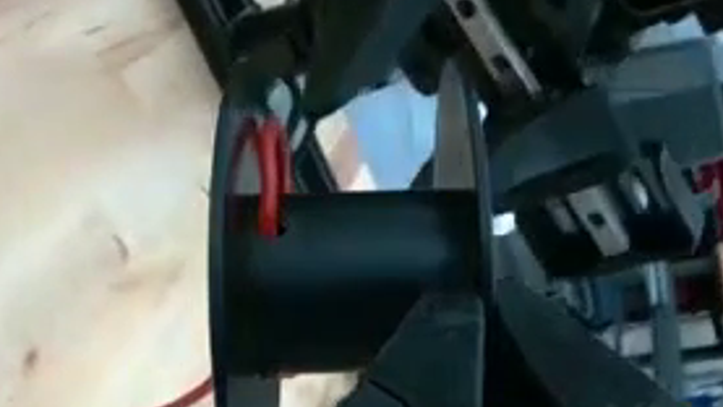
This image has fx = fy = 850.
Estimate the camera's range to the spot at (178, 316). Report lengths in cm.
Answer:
54.4
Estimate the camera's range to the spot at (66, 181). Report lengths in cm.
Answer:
47.9
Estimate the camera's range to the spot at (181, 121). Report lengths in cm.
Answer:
58.6
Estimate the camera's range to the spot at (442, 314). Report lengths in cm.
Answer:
9.1
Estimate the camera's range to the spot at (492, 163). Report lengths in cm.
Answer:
21.9
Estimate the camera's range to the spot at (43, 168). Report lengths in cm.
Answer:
46.5
